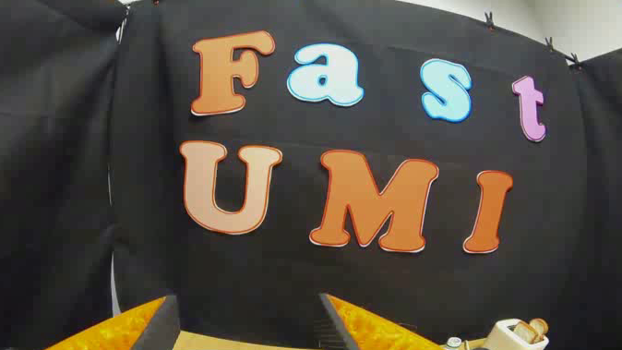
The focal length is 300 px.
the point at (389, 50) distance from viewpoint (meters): 0.825
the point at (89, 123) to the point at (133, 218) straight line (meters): 0.384
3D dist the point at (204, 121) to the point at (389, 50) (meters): 0.627
